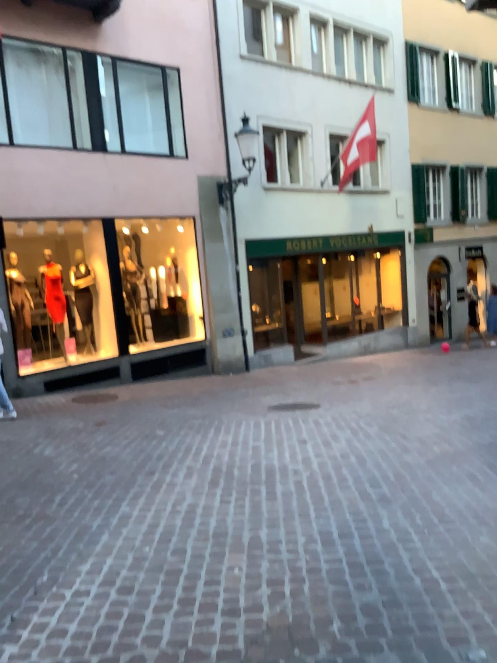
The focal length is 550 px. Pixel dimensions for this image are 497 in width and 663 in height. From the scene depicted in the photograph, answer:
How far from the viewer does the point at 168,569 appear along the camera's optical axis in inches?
112

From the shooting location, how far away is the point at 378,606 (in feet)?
7.99

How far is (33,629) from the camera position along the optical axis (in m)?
2.42

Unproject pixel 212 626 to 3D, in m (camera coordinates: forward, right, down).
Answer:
(2.36, -0.15, 1.29)

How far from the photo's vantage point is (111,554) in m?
3.05

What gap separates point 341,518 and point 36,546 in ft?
5.93

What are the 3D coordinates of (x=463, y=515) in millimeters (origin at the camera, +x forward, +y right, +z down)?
(3371, 1316, 1164)

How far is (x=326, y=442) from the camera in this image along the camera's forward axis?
4891 mm

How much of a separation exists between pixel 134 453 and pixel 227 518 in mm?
1597

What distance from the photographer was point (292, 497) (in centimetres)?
374

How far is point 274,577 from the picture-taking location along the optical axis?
2.71 metres

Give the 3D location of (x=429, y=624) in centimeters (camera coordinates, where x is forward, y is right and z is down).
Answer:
(230, 76, 125)

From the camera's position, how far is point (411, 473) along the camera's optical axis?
410 cm

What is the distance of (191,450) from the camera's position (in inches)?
190
